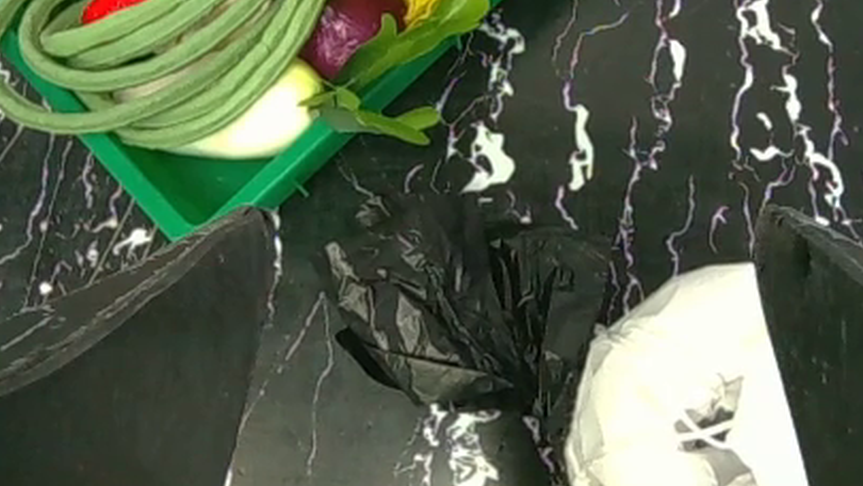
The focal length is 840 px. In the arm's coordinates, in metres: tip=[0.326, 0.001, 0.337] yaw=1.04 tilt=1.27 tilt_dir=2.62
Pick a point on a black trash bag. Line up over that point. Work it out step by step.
Black trash bag: at (471, 314)
Spot straight below the gripper: (528, 390)
Offset right in the image ~ -0.028 m
Offset up in the image ~ 0.037 m
Image right, in the arm's axes = (cos(yaw), sin(yaw)) = (cos(1.04), sin(1.04)) = (0.506, 0.862)
Image up, in the arm's axes = (-sin(yaw), cos(yaw)) = (-0.862, 0.506)
Move = offset right * image right + offset up * image up = -0.028 * (0.506, 0.862) + 0.037 * (-0.862, 0.506) = (-0.046, -0.005) m
Goal = tip + move = (0.326, 0.001) + (-0.046, -0.005) = (0.280, -0.004) m
Distance to move = sqrt((-0.046)**2 + (-0.005)**2) = 0.046 m
Lined up before moving (within 0.02 m)? 0.046 >= 0.02, so no
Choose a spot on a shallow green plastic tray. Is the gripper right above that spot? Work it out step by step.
Shallow green plastic tray: at (180, 199)
Spot straight below the gripper: (528, 390)
Offset right in the image ~ -0.187 m
Offset up in the image ~ 0.097 m
Image right, in the arm's axes = (cos(yaw), sin(yaw)) = (cos(1.04), sin(1.04)) = (0.506, 0.862)
Image up, in the arm's axes = (-sin(yaw), cos(yaw)) = (-0.862, 0.506)
Move = offset right * image right + offset up * image up = -0.187 * (0.506, 0.862) + 0.097 * (-0.862, 0.506) = (-0.178, -0.112) m
Goal = tip + move = (0.326, 0.001) + (-0.178, -0.112) = (0.148, -0.111) m
Distance to move = sqrt((-0.178)**2 + (-0.112)**2) = 0.210 m
Lined up (within 0.02 m)? 0.210 >= 0.02, so no
